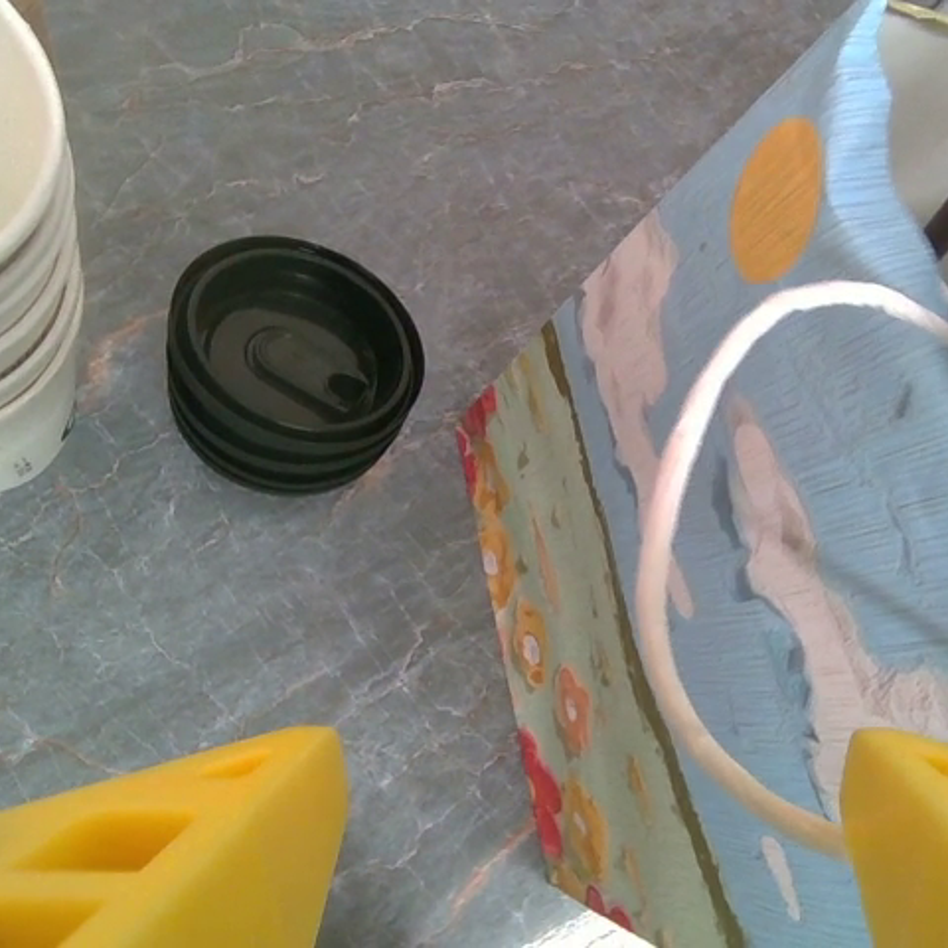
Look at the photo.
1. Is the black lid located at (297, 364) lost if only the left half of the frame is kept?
no
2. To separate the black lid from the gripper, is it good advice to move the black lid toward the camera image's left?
yes
